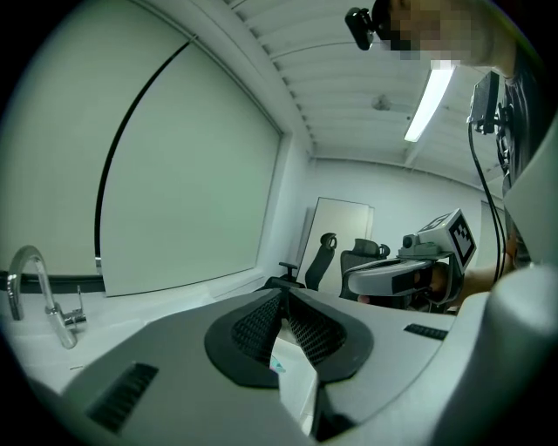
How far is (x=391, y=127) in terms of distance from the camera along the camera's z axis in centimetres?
137.4

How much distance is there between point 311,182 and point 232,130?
6.211 feet

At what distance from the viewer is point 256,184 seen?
5.540ft

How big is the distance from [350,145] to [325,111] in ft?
3.026

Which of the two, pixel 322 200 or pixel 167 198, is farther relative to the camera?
pixel 322 200

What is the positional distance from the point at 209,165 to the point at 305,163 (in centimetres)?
194.6

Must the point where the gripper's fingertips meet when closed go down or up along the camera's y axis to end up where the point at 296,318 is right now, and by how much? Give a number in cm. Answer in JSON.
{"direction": "down", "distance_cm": 2.1}

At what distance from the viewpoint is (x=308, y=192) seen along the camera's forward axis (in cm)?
268.6

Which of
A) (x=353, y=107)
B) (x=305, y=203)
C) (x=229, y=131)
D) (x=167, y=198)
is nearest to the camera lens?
(x=167, y=198)

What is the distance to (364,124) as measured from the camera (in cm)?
155.6

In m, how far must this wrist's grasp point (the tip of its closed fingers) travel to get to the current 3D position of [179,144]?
1.232

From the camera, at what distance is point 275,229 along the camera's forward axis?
204.9cm

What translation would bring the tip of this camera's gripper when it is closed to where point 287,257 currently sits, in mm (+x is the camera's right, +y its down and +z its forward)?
(68, 666, 2601)

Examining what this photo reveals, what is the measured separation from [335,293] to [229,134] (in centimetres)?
254.3

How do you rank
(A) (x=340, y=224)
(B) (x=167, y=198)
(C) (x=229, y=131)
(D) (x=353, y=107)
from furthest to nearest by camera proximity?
1. (A) (x=340, y=224)
2. (D) (x=353, y=107)
3. (C) (x=229, y=131)
4. (B) (x=167, y=198)

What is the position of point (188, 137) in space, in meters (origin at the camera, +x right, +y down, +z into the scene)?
(-0.757, -0.689, 0.811)

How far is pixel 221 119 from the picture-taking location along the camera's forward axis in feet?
3.308

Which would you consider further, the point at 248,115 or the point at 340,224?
the point at 340,224

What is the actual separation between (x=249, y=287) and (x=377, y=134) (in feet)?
10.095

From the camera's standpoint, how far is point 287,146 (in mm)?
1899

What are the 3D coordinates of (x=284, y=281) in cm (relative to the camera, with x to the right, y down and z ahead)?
(0.9, 51.7, 110.4)

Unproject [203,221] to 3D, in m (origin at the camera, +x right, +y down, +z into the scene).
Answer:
(-0.749, -0.013, 1.128)

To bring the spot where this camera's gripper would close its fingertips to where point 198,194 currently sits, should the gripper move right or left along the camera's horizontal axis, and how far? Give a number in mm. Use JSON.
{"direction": "left", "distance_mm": 754}

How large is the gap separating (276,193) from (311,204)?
38.36 inches

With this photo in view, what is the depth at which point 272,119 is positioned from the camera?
158.9 cm

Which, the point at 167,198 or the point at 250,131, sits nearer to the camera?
the point at 167,198

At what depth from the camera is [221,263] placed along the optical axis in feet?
4.629
